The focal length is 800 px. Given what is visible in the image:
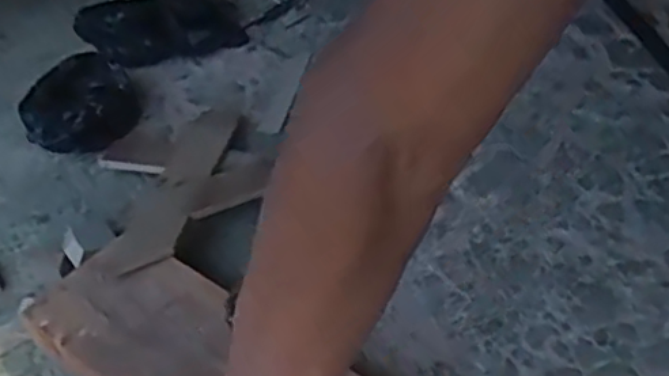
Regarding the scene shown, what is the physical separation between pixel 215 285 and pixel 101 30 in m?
0.549

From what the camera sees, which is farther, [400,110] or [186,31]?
[186,31]

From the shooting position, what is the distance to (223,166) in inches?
40.10

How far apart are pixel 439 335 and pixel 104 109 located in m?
0.575

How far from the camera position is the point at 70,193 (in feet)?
3.437

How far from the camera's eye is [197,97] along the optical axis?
118.1 cm

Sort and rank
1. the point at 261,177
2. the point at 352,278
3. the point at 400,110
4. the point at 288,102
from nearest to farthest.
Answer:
the point at 400,110
the point at 352,278
the point at 261,177
the point at 288,102

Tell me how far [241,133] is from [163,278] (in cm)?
31.4

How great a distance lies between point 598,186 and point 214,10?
0.680 m

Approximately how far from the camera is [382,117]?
1.076ft

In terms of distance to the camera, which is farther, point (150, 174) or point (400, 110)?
point (150, 174)

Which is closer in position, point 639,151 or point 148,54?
point 639,151

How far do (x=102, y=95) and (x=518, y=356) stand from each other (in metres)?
0.672

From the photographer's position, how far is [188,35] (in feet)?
4.140

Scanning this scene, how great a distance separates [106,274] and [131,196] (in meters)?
0.211

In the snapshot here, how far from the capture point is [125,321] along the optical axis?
80.9 cm

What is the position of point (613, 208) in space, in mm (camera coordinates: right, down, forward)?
(343, 25, 994)

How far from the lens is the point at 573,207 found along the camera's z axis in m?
1.000

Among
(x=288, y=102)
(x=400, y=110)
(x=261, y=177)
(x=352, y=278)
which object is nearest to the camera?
(x=400, y=110)

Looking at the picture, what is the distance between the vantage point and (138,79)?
46.89 inches

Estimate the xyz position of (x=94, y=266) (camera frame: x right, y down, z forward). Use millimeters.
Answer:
(-258, 85, 850)

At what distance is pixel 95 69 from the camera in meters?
1.152

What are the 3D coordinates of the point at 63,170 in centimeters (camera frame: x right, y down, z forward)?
(-37.3, -2.4, 108.2)
